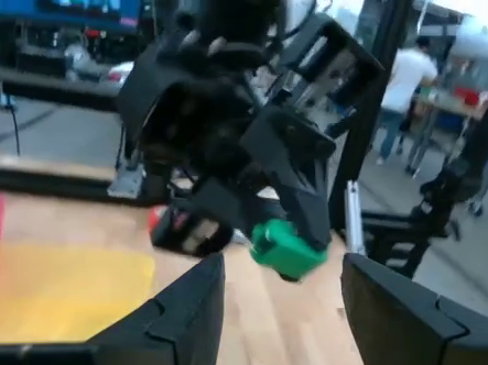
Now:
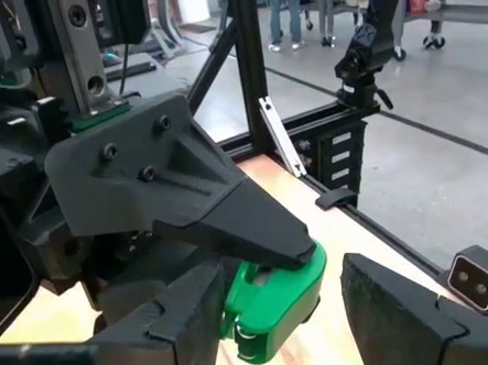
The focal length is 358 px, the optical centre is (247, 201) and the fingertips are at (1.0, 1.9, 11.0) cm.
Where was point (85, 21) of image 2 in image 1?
[336, 78]
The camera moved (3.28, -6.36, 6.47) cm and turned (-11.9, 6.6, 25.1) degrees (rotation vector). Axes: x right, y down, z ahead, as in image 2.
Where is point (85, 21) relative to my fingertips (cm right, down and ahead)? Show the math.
Same point in image 1: (336, 78)
Lens distortion: small
Corrected for the turn = (336, 78) rotated by (11.9, -6.6, -25.1) degrees = (219, -29)
Disparity in x = 219 - 85 = 134 px
Pixels from centre = 219 - 247 = -28 px
Depth = (focal length * move right - pixels from centre * move ahead) / disparity = (358 * 3.28 - (-28) * 6.47) / 134 = (1174.24 - (-181.16)) / 134 = 1355.4 / 134 = 10.1 cm
Right of the camera = (x - centre x) * depth / focal length = (85 - 247) * 10.1 / 358 = -4.6 cm
Down from the camera = (y - centre y) * depth / focal length = (21 - 201) * 10.1 / 358 = -5.1 cm
From the fingertips = (right, down, depth) - fingertips = (-4.6, -5.1, 10.1) - (1.0, 1.9, 11.0) = (-5.6, -7.0, -0.9) cm
Between the fingers? no
